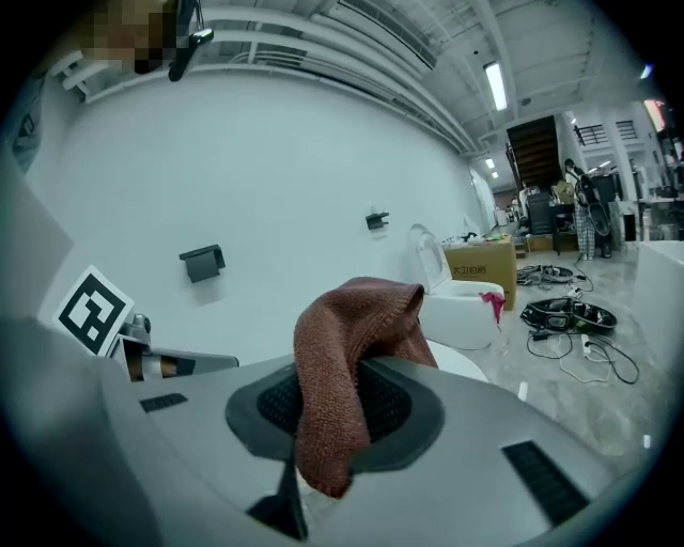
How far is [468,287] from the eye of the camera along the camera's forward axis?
3.389ft

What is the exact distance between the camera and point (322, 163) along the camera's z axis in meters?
0.997

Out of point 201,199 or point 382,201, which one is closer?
point 201,199

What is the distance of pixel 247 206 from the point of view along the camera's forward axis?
2.467ft

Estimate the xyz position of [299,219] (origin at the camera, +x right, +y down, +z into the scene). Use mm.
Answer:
(-242, -307, 908)

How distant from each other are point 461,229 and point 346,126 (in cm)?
233.3

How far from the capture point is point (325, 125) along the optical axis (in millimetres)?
1021

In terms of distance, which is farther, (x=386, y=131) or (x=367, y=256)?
(x=386, y=131)

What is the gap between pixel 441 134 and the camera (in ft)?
6.795

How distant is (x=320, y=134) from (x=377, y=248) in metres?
0.991

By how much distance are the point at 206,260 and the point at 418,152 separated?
8.254ft

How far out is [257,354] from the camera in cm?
74.7

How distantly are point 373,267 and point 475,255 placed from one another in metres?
1.052

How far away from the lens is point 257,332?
2.484 feet

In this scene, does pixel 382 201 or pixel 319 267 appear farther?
pixel 382 201

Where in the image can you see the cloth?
[347,363]

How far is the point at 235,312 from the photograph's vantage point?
0.710 meters

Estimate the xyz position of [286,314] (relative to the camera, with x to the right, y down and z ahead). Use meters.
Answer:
(-0.297, 0.235, 0.847)
